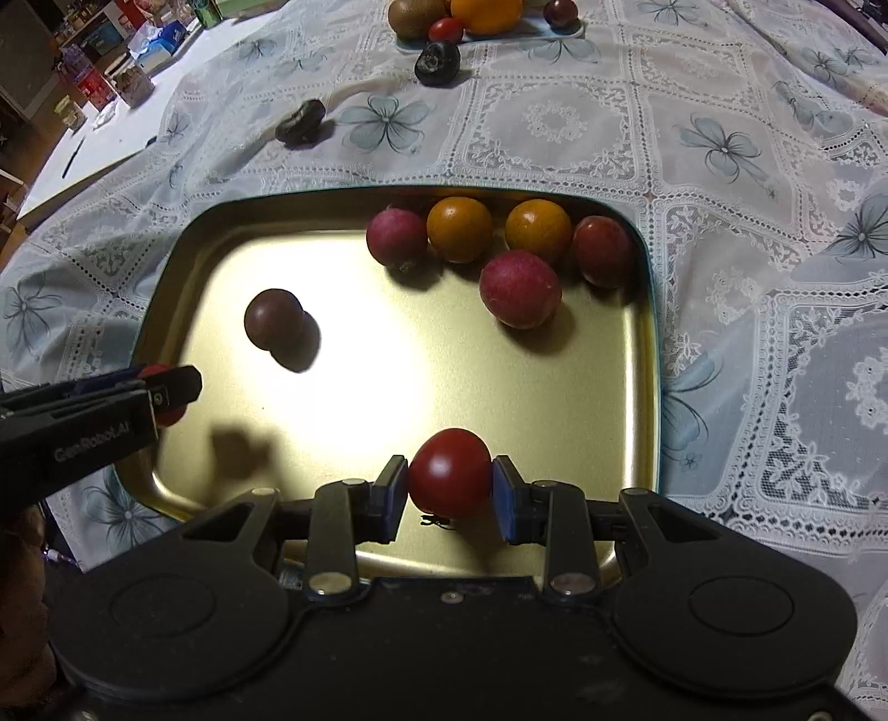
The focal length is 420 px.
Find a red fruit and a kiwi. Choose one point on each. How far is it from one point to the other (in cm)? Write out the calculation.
Red fruit: at (519, 286), depth ~ 19.9 cm
Kiwi: at (411, 18), depth ~ 29.8 cm
Gap in the image plane ~ 30.9 cm
Depth gap = 29.8 - 19.9 = 9.9 cm
Straight-line distance = sqrt(gap in the image plane**2 + depth gap**2) = sqrt(30.9**2 + 9.9**2) = 32.4 cm
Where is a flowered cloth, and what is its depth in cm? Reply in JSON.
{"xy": [732, 126], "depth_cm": 23.7}
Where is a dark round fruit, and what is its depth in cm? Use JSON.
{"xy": [276, 316], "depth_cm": 22.0}
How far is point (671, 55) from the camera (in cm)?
26.7
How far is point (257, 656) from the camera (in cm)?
3.8
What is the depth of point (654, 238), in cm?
22.4
